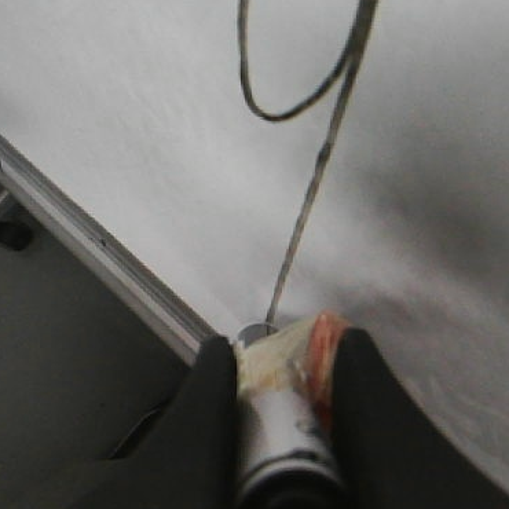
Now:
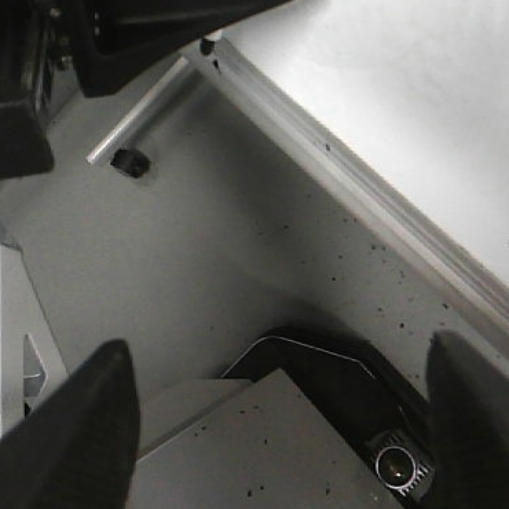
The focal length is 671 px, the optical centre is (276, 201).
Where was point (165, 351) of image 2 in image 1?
[54, 433]
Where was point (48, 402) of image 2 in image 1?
on the gripper
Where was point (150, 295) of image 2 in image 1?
[37, 374]
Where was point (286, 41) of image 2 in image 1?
[53, 142]
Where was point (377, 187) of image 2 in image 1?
[146, 280]
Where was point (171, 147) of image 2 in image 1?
hidden
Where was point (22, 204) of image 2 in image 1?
out of view
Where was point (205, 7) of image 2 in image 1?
moved
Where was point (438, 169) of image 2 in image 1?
[190, 263]
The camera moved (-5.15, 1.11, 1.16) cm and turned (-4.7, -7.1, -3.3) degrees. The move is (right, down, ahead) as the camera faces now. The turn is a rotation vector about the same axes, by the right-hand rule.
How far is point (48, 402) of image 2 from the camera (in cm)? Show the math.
Match in image 1: it moves with the camera, so can't triangulate
Estimated depth ≈ 9.1 cm
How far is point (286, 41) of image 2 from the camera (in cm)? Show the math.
Match in image 1: (53, 142)
Lens distortion: small
With the camera's turn undone = (53, 142) rotated by (4.7, 7.1, 3.3) degrees = (145, 79)
Disparity in x = 145 - 286 = -141 px
Pixels from centre = 145 - 276 = -131 px
Depth = (focal length × move right - pixels from centre × move ahead) / disparity = (671 × (-5.15) - (-131) × 1.16) / (-141) = (-3455.65 - (-151.96)) / (-141) = -3303.69 / (-141) = 23.4 cm
